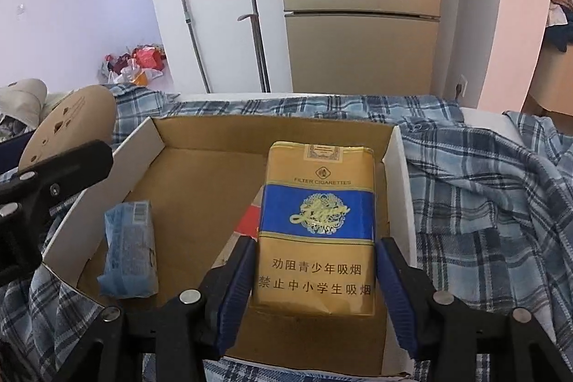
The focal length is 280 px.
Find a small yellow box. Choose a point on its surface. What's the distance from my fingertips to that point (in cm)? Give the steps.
Where the fingertips would meet: pixel (315, 248), depth ≈ 12.9 cm
Small yellow box: pixel (317, 210), depth ≈ 12.5 cm
Ahead = object depth − fingertip depth = 12.5 − 12.9 = -0.4 cm
Right of the fingertips ≈ 0.1 cm
Down from the fingertips ≈ -1.8 cm
Straight-line distance = √(ahead² + right² + down²) = √((-0.4)² + 0.1² + (-1.8)²) = 1.8 cm
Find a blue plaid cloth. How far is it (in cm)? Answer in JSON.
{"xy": [511, 229], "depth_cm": 17.6}
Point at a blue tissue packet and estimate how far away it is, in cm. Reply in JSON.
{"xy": [129, 275], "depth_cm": 14.0}
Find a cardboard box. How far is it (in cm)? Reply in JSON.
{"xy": [200, 169], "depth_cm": 24.6}
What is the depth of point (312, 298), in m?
0.105
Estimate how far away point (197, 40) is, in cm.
143.8
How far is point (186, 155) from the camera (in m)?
0.261
